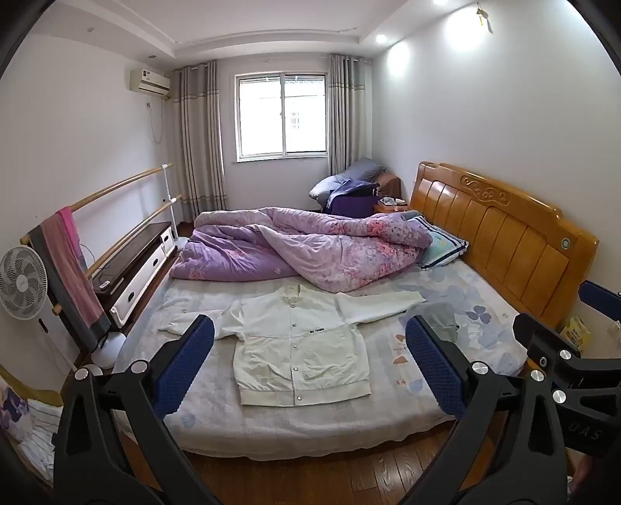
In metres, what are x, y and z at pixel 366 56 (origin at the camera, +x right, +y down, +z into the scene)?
(0.828, -2.852, 2.565)

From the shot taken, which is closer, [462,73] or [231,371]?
[231,371]

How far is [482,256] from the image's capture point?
3.973 ft

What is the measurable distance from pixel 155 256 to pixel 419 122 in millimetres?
2989

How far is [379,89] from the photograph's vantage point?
2.68 meters

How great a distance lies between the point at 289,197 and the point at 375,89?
2109 mm

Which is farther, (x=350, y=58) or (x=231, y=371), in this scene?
(x=350, y=58)

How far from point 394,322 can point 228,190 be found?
314.0 cm

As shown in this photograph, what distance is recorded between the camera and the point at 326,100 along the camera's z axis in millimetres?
2945

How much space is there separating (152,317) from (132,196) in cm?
196.1

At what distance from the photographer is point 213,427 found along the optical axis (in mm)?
557

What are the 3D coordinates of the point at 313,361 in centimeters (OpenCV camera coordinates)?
(1.4, 40.5, 82.0)

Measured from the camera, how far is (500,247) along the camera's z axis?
1058mm

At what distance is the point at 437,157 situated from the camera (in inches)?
71.59

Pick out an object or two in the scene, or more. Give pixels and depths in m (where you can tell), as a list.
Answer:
- bed (295, 432): 0.576 m
- white jacket (302, 349): 0.872 m
- wooden floor (310, 477)

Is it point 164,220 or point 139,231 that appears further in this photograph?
point 164,220

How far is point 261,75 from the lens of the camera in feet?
9.08

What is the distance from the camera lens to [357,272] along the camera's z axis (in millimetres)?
1229
